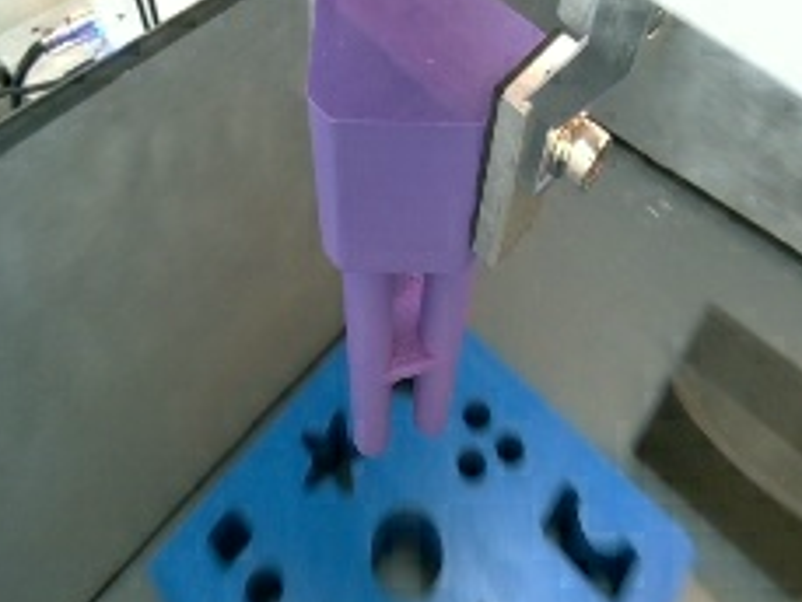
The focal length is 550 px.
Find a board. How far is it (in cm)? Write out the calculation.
Location: (523, 582)
Edge pixels: (183, 519), (670, 519)
Apparent size = 670 - 183 = 487 px
True size ≈ 29.1 cm
Distance = focal length · true size / apparent size = 550 · 29.1 / 487 = 32.9 cm
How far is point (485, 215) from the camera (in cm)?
14.7
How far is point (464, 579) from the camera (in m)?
0.310
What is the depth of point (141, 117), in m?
0.372
